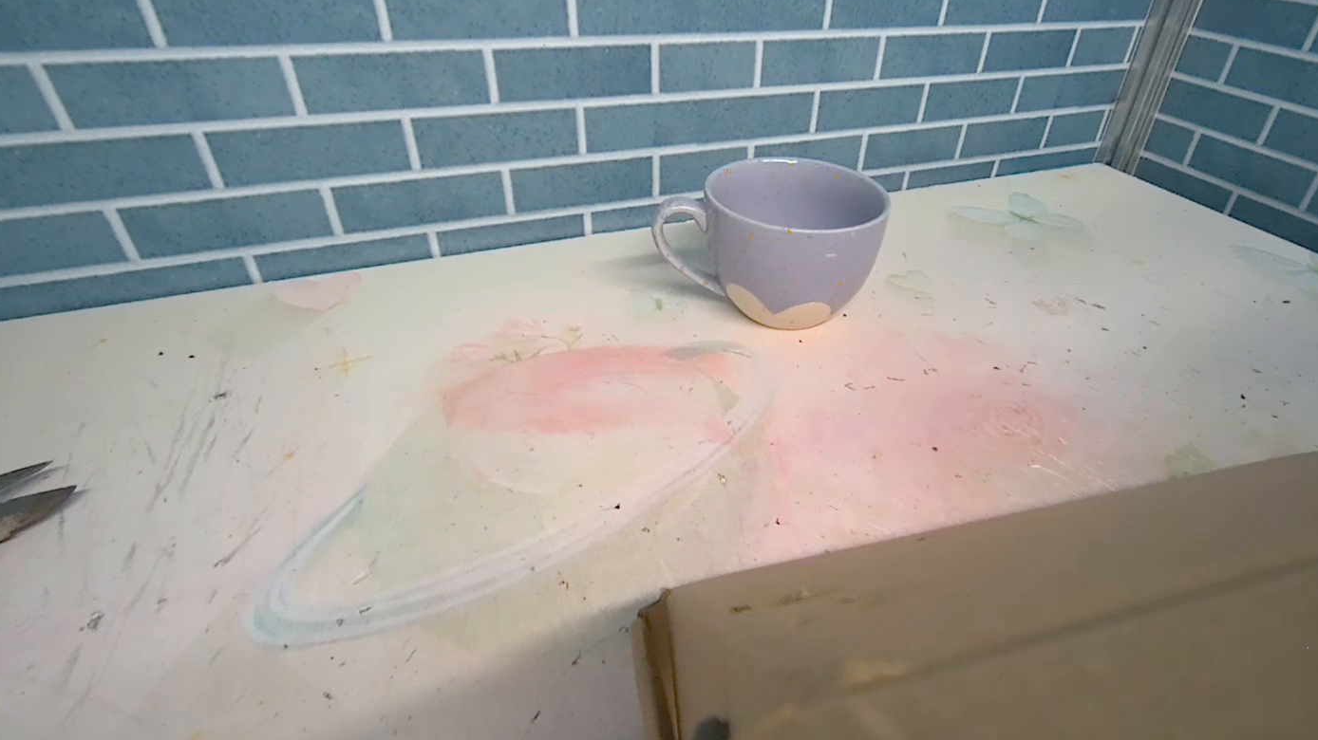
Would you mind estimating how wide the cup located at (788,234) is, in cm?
approximately 12.3cm

